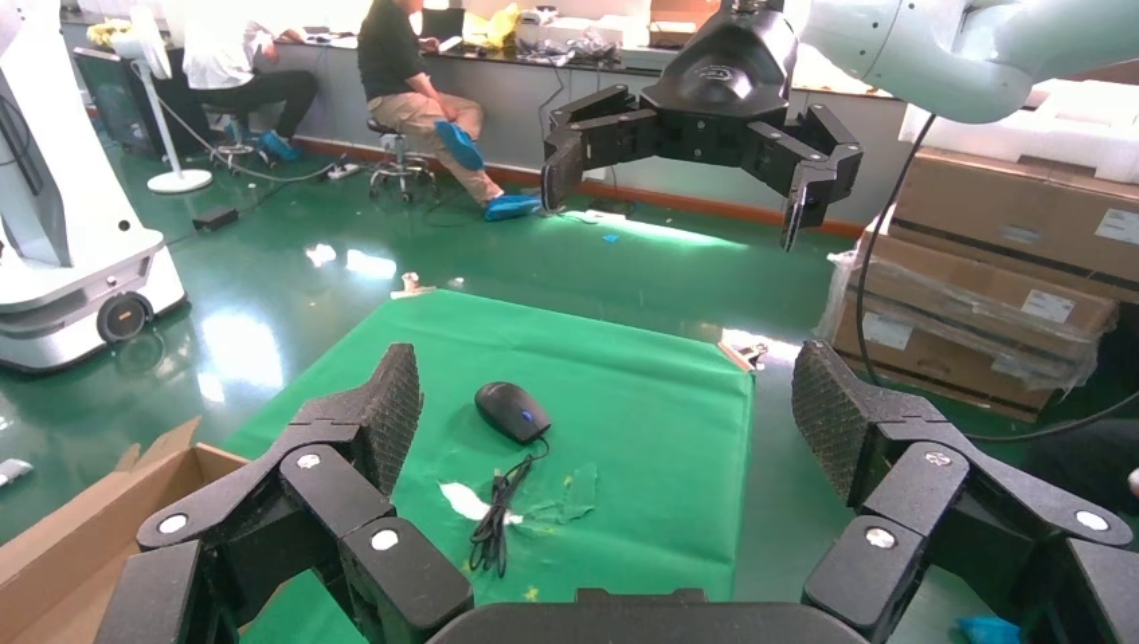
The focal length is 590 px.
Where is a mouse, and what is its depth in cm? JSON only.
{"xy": [511, 408], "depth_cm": 74.2}
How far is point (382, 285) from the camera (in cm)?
247.6
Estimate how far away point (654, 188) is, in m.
3.440
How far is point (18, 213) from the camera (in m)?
1.631
